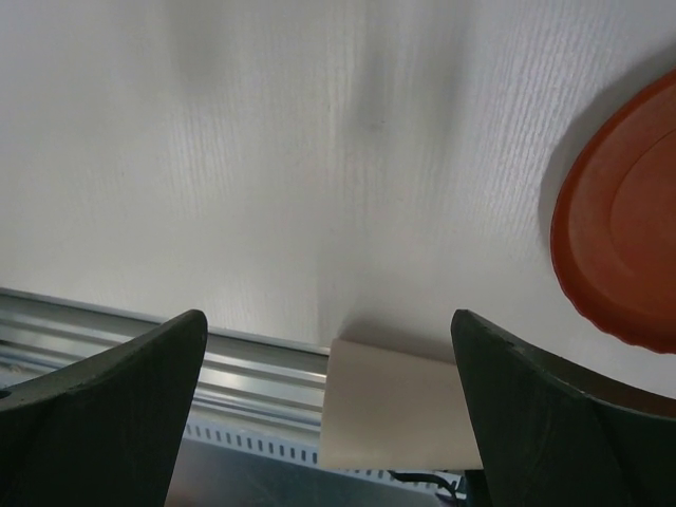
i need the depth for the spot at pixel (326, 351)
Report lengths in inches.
13
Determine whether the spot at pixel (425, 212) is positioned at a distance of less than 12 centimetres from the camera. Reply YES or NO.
NO
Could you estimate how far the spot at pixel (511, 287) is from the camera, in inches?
10
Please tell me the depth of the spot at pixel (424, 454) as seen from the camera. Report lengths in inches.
10
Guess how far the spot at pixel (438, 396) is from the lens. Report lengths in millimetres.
269
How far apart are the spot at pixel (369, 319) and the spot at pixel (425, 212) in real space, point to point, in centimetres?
9
